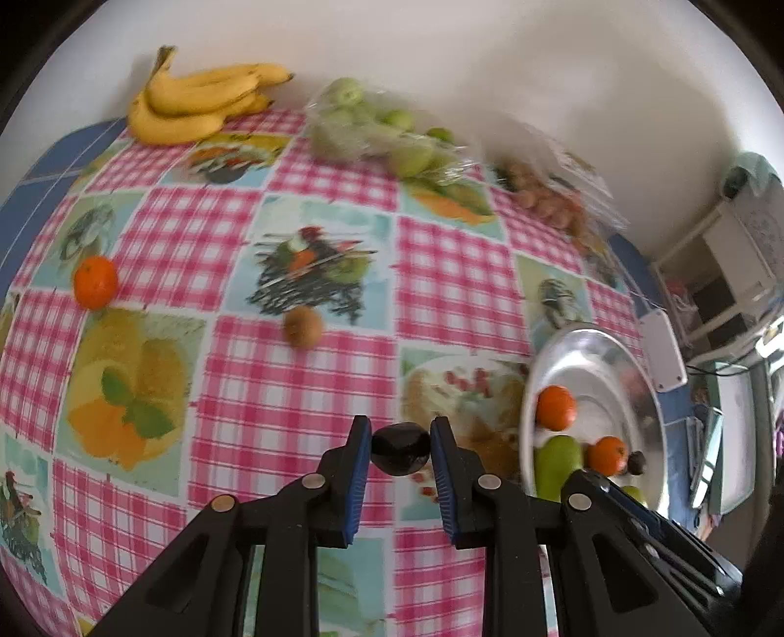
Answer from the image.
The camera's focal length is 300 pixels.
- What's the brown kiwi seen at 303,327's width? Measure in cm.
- Probably around 2.4 centimetres.
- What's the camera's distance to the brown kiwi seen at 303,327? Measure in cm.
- 16.2 centimetres from the camera.
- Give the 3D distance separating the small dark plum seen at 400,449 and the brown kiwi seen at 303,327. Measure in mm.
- Around 87 millimetres, point to point.
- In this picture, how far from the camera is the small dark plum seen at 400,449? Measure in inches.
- Depth: 4.6 inches.
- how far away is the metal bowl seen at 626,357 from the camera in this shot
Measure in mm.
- It's 245 millimetres away.
